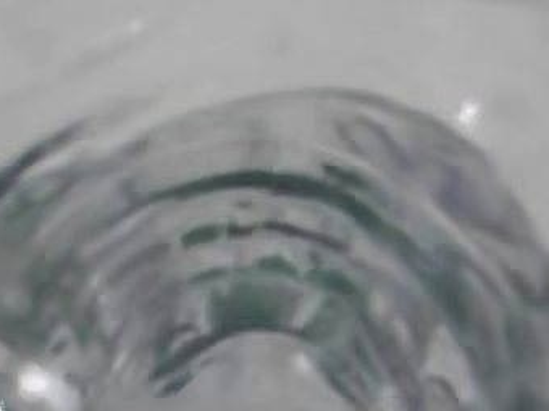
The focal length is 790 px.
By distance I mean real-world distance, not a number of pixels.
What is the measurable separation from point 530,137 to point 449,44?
0.086 m

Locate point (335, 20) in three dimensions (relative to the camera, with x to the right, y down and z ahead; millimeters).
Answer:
(32, -97, 422)

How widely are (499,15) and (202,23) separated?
157mm

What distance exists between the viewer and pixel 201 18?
0.421 m

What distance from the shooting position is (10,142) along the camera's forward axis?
0.325 meters

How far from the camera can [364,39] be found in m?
0.407

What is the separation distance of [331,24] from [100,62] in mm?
121

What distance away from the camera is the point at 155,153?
319 millimetres

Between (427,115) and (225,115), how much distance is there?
88 mm

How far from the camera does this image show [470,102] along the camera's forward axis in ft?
1.183

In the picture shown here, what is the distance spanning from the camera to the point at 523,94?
36.8cm

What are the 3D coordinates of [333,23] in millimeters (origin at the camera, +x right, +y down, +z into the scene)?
(31, -95, 419)

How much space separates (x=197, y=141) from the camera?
327 millimetres

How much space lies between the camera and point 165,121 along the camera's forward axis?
13.40 inches

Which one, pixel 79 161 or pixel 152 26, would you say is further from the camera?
pixel 152 26

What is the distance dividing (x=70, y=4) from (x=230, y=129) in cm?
15.1

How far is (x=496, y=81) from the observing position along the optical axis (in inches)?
14.84

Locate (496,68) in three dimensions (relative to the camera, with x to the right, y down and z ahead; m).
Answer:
(0.106, -0.065, 0.386)

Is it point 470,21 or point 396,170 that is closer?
point 396,170

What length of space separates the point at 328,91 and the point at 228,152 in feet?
0.226
